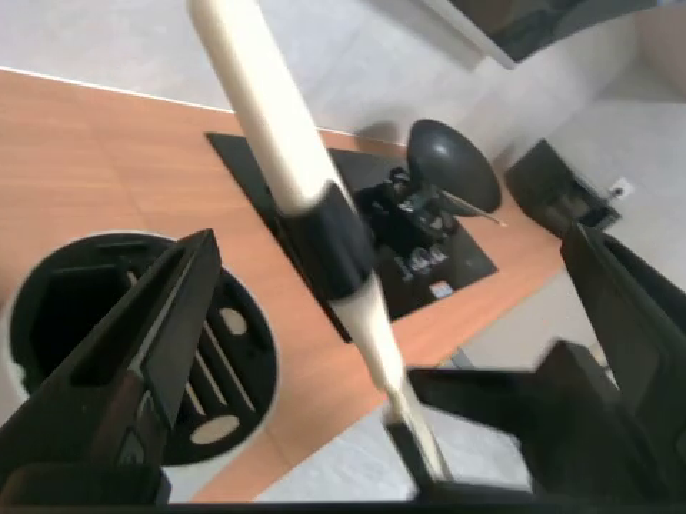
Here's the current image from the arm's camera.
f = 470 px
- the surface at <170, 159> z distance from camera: 26.7 inches.
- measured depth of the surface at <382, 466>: 64.8 inches.
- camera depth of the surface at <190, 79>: 30.7 inches.
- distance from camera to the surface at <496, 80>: 50.8 inches.
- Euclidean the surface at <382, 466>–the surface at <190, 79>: 56.0 inches.
